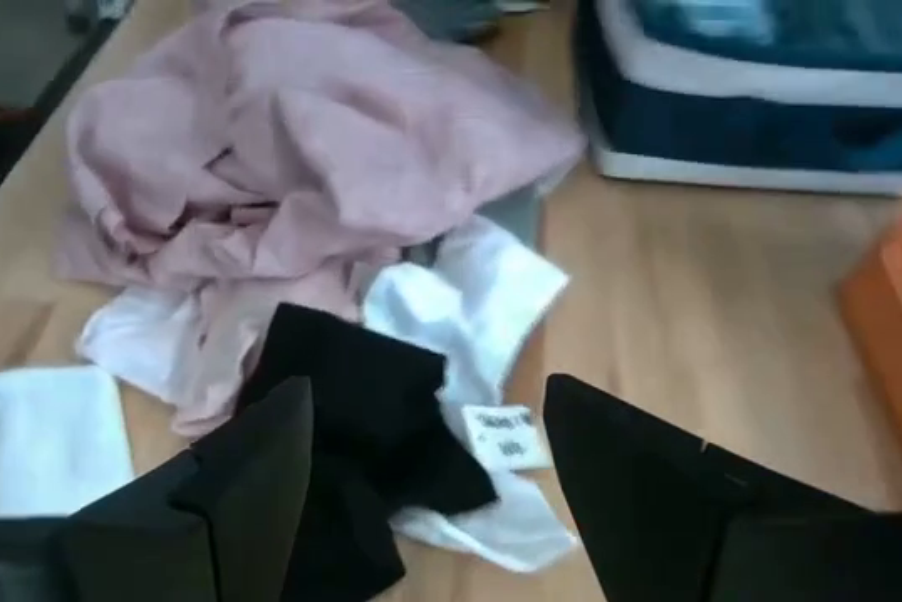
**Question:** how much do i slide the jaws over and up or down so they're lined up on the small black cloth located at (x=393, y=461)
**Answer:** That's 1 centimetre to the left and 11 centimetres down.

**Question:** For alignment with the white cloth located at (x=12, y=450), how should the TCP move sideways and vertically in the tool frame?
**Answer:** The move is 21 centimetres to the left and 12 centimetres down.

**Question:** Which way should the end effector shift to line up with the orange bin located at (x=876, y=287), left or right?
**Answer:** I'm going with right.

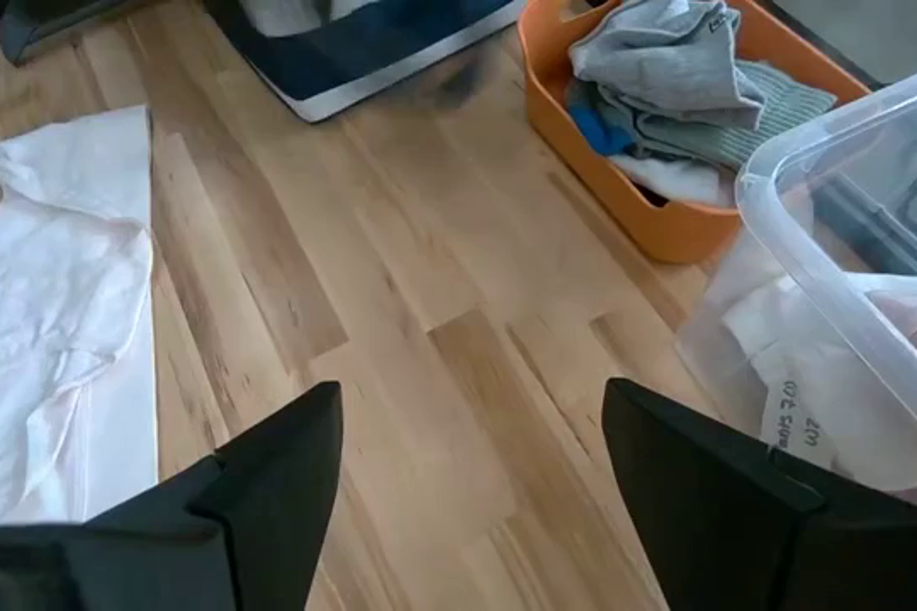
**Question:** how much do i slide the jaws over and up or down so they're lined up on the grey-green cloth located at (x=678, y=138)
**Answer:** That's 14 centimetres to the right and 4 centimetres up.

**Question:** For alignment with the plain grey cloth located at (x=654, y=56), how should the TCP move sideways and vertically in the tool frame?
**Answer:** The move is 12 centimetres to the right and 8 centimetres up.

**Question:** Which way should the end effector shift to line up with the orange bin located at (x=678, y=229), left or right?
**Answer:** I'm going with right.

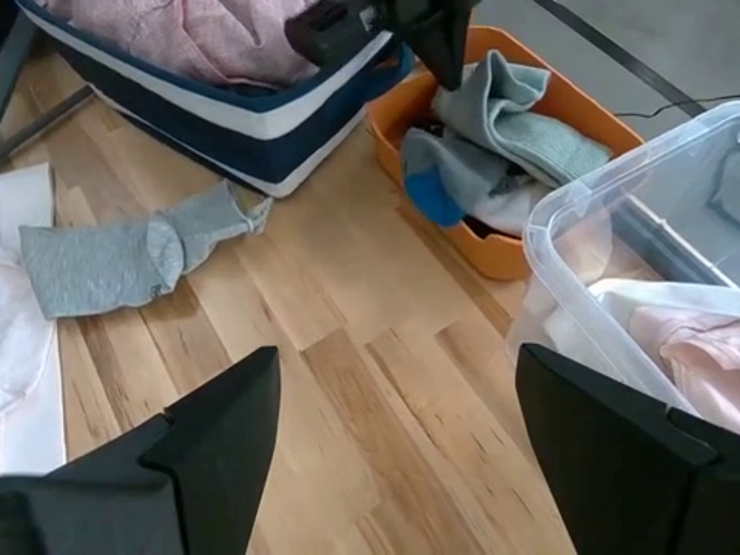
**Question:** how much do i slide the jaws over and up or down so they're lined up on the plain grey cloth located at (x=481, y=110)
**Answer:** That's 8 centimetres to the right and 4 centimetres up.

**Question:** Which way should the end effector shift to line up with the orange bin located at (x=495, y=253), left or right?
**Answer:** I'm going with right.

